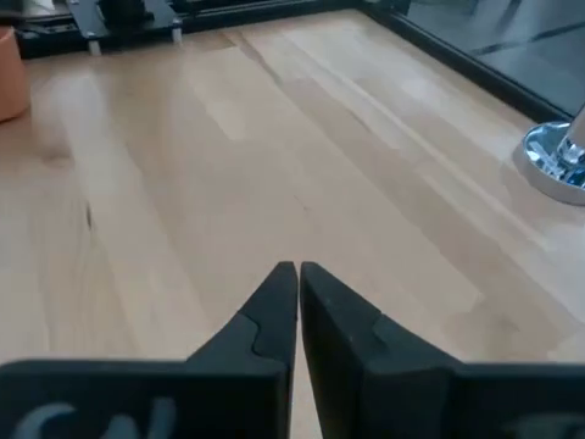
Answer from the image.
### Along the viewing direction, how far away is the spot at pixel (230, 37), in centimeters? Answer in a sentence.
The spot at pixel (230, 37) has a depth from the camera of 55.0 cm.

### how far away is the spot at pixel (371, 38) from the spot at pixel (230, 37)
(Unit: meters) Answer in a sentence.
The spot at pixel (371, 38) lies at a distance from the spot at pixel (230, 37) of about 0.206 m.

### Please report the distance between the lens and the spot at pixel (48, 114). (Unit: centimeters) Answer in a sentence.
Seen from the camera, the spot at pixel (48, 114) lies at a depth of 38.8 cm.

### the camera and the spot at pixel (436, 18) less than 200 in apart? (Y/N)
Y

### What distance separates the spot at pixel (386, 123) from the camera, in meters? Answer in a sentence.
The depth of the spot at pixel (386, 123) is 0.443 m.

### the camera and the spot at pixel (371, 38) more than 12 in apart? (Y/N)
Y

